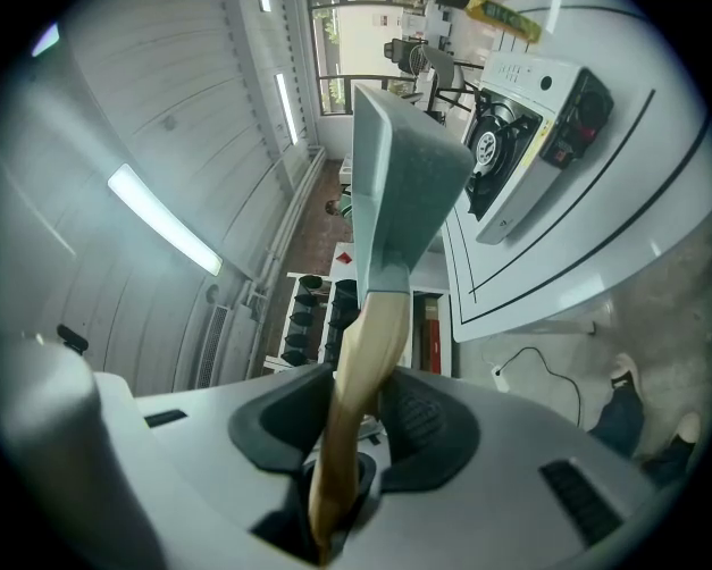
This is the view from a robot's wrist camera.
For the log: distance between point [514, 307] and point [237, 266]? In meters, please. 2.3
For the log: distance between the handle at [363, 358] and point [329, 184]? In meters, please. 3.9
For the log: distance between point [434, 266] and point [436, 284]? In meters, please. 0.2
